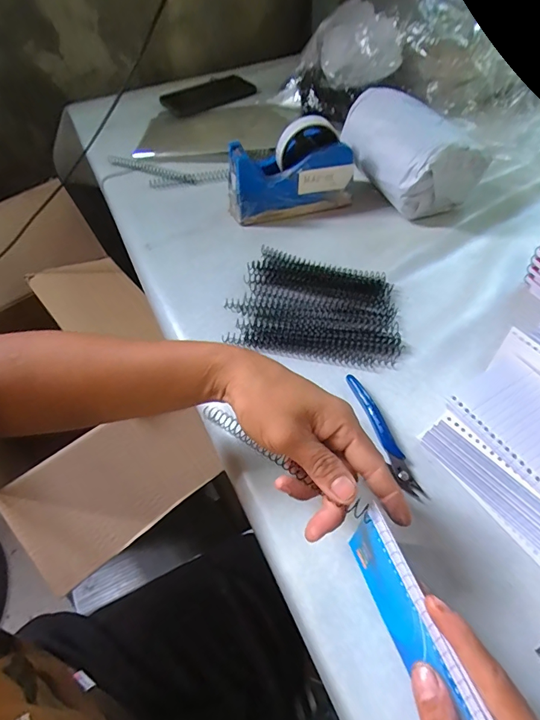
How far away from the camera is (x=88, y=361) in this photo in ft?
0.93

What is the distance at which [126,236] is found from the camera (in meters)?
0.58

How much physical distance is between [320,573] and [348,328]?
23.8cm

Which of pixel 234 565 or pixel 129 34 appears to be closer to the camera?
pixel 234 565

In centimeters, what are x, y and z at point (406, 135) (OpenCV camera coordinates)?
(16.7, -27.5, 51.5)

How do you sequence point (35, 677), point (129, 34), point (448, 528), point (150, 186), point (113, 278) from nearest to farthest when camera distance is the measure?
point (35, 677) < point (448, 528) < point (150, 186) < point (113, 278) < point (129, 34)

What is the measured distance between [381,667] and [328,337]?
0.28 m

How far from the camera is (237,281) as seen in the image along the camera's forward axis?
1.605 feet

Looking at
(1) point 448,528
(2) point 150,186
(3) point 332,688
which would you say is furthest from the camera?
(2) point 150,186

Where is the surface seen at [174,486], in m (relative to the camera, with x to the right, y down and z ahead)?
(-0.119, 0.158, 0.523)

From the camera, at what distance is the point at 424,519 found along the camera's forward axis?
33.0 centimetres

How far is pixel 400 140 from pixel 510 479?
16.36 inches

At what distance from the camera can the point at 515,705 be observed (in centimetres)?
19.5

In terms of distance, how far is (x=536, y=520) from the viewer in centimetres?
30.6

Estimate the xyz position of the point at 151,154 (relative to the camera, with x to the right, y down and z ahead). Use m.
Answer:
(-0.189, -0.327, 0.670)

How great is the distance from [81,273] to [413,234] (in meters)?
0.49

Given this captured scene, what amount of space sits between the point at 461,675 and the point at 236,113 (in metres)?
0.80

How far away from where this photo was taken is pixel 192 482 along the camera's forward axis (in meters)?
0.53

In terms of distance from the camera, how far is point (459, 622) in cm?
21.1

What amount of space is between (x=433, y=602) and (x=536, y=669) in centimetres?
12.7

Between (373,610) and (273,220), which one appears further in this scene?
(273,220)

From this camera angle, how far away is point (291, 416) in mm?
261

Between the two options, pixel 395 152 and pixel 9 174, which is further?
pixel 9 174
